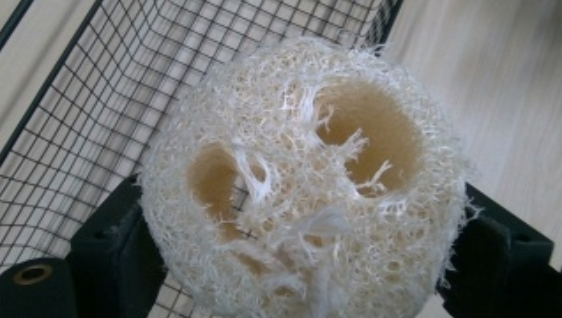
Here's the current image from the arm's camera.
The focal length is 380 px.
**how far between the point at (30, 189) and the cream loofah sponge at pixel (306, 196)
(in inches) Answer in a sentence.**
The distance from the point at (30, 189) to the cream loofah sponge at pixel (306, 196) is 9.8 in.

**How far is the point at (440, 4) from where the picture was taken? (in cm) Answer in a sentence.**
The range from the camera to the point at (440, 4) is 31.3 cm.

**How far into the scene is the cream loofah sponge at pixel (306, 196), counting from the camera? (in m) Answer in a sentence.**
The z-distance from the camera to the cream loofah sponge at pixel (306, 196) is 0.059 m.

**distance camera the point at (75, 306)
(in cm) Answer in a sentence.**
The distance from the camera to the point at (75, 306) is 5.6 cm.

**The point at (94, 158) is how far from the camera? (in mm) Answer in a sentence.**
In camera coordinates, the point at (94, 158) has a depth of 252 mm.

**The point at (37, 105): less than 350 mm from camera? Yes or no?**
yes

